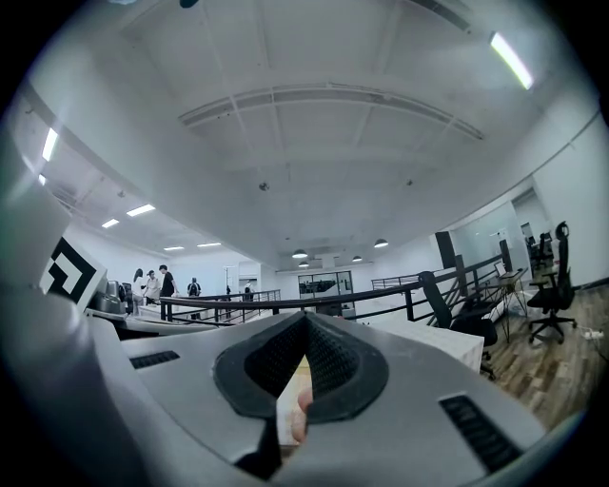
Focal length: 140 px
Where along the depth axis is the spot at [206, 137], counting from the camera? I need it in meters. The estimated depth of the spot at [206, 137] from the camera is 1.967 m.
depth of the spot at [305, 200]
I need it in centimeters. Seen from the camera, the spot at [305, 200] lies at a depth of 393.8 cm.
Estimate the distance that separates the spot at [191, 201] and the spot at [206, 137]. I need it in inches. The distance of the spot at [191, 201] from the spot at [206, 137] is about 47.9 in.
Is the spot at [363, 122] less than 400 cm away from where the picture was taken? Yep
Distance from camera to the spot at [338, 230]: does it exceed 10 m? Nope
